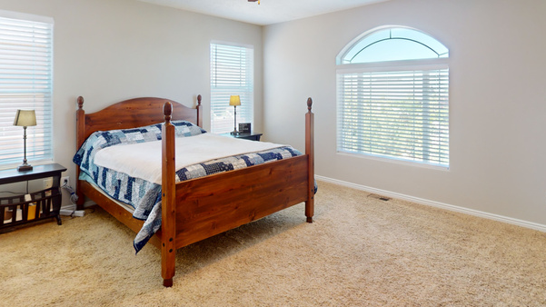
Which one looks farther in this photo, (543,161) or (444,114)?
(444,114)

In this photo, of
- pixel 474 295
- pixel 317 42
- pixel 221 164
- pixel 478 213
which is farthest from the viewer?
pixel 317 42

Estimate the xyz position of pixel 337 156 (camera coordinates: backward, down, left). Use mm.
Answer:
(-4989, 24, -947)

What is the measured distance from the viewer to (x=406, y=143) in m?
4.25

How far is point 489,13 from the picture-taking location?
133 inches

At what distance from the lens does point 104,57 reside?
398 centimetres

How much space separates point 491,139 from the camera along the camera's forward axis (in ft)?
11.6

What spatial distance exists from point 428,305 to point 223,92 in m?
4.09

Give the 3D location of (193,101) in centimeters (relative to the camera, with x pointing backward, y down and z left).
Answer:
(-496, -79, 116)

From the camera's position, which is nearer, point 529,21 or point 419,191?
point 529,21

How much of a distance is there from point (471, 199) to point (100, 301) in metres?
3.61

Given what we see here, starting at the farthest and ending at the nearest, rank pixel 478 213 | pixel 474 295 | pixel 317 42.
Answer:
1. pixel 317 42
2. pixel 478 213
3. pixel 474 295

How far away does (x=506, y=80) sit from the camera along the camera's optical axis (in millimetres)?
3371

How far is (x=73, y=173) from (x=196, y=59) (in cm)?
220

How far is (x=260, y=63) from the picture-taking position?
18.8 feet

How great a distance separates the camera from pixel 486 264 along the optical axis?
2710 mm

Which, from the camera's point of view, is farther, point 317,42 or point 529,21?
point 317,42

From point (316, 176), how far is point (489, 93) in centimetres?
259

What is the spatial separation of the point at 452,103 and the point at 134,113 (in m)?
3.80

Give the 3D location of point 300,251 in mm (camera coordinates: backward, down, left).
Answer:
(-2948, 805, -232)

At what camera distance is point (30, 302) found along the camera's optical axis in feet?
7.41

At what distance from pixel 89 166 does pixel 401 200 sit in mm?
3610

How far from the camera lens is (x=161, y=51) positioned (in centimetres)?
449
